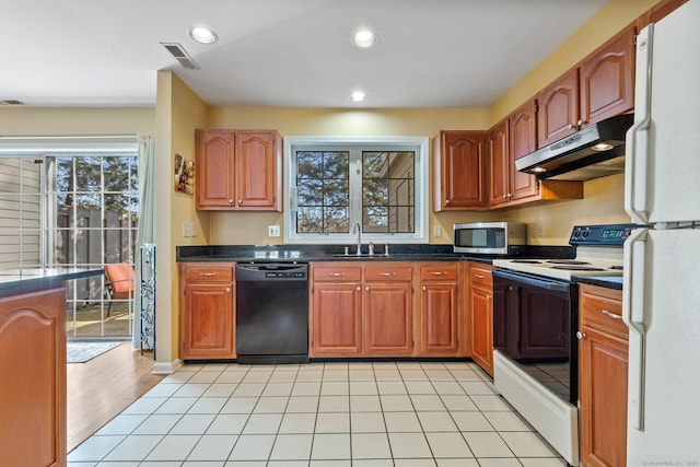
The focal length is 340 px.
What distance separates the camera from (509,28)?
2164 millimetres

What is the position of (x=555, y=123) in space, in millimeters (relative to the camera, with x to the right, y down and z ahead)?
(1303, -702, 2166)

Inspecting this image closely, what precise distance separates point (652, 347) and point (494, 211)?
8.43ft

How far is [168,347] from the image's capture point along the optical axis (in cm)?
272

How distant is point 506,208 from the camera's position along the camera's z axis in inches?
129

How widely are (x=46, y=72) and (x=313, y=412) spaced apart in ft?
10.9

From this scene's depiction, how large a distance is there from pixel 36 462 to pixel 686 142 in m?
2.42

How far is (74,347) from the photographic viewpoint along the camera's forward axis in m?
3.34

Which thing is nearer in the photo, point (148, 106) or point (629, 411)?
point (629, 411)

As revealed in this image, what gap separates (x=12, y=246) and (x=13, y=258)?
0.42 ft

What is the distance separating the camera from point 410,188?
3.59 m

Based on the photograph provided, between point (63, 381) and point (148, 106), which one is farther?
point (148, 106)

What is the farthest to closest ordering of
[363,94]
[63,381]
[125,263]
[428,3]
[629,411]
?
[125,263] → [363,94] → [428,3] → [63,381] → [629,411]

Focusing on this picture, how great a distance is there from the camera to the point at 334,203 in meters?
3.58

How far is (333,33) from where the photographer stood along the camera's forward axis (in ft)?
7.22

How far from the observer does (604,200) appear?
2.12m

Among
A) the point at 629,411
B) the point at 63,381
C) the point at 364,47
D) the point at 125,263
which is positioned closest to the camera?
the point at 629,411

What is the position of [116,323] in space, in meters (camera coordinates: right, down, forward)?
(-2.64, 1.01, 3.85)

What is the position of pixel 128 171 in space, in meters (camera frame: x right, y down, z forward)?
(-2.33, -0.66, 3.59)

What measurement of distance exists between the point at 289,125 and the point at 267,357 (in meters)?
2.22

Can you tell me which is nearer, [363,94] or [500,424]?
[500,424]

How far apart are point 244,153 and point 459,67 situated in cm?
198

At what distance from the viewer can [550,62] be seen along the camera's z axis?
2.48m
